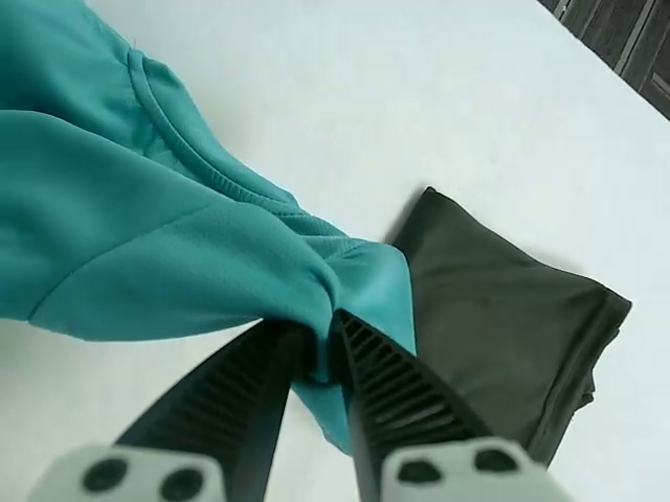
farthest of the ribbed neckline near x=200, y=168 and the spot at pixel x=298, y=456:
the spot at pixel x=298, y=456
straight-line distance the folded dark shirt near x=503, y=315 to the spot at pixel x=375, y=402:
24.2 cm
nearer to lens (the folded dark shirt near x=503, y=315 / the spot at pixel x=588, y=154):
the folded dark shirt near x=503, y=315
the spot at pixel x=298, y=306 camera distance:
12.9 cm
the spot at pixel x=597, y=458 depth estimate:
34.9 cm
